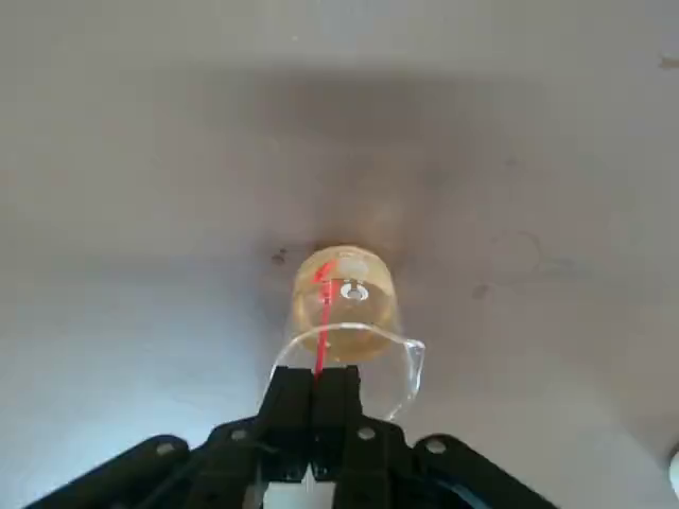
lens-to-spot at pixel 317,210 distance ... 0.267 m
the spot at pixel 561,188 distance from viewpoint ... 0.258 m
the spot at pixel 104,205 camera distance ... 0.267 m
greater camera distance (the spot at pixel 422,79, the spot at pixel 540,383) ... The spot at pixel 540,383
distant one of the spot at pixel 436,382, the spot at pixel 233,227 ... The spot at pixel 436,382
